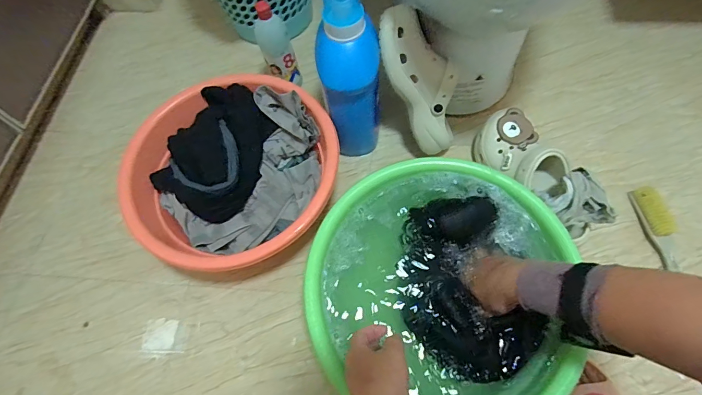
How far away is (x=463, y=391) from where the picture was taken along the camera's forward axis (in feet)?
1.582

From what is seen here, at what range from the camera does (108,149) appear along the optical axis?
0.752 metres

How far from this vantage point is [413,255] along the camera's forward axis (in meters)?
0.551

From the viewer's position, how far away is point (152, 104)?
795 mm

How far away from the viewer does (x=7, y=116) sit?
27.73 inches

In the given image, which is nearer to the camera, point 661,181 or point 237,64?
point 661,181

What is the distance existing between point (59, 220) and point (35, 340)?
0.657 feet

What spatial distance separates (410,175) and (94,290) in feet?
1.856

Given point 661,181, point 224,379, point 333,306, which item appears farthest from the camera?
point 661,181

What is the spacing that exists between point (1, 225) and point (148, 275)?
30.2 cm

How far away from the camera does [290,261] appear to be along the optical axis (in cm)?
67.2

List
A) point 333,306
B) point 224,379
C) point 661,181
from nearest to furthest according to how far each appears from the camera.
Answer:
point 333,306 → point 224,379 → point 661,181

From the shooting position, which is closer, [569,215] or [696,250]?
[569,215]

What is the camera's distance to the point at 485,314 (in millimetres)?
509

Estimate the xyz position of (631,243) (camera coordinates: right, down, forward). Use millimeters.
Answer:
(466, 76, 619)

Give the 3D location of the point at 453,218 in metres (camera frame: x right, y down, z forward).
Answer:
(0.152, 0.031, 0.557)

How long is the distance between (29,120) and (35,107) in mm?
29

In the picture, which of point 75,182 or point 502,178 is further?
point 75,182

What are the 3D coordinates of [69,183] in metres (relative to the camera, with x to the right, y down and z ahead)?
(-0.519, -0.026, 0.718)

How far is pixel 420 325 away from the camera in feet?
1.683

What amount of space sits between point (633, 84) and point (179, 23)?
985mm

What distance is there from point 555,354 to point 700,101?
26.49 inches

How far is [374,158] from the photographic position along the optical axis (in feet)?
2.425
